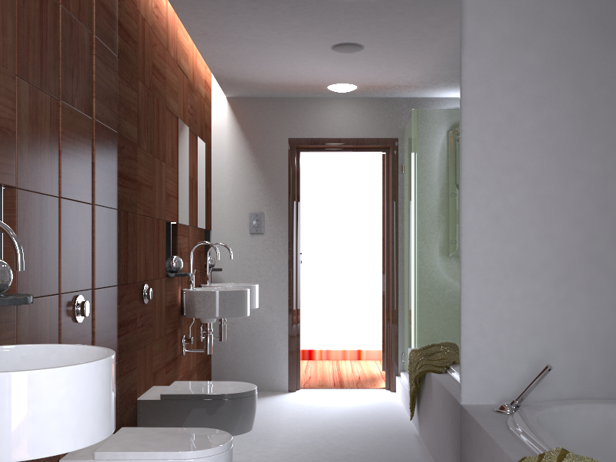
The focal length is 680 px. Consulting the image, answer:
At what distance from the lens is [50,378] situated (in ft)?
4.22

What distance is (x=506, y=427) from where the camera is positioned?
2.45 meters

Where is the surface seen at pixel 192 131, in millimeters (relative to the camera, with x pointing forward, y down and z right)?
(2871, -416, -482)

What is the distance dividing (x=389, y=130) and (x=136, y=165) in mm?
1069

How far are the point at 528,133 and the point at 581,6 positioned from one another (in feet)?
1.91

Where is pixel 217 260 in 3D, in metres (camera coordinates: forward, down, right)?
(2.85, 0.12, -0.38)

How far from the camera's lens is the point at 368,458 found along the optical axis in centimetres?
281

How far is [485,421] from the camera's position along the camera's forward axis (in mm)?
2544

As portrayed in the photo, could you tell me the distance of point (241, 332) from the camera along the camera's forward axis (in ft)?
9.31

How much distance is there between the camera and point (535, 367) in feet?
9.29

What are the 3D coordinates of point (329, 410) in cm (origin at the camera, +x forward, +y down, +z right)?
(282, 75, 9)

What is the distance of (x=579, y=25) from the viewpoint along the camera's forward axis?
2878mm

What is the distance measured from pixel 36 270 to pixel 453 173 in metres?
1.67

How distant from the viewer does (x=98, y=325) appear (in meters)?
2.59

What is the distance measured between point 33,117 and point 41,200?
0.25 meters

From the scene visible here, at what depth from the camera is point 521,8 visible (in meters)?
2.89

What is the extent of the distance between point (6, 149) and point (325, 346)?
1483 mm

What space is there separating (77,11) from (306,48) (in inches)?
36.2
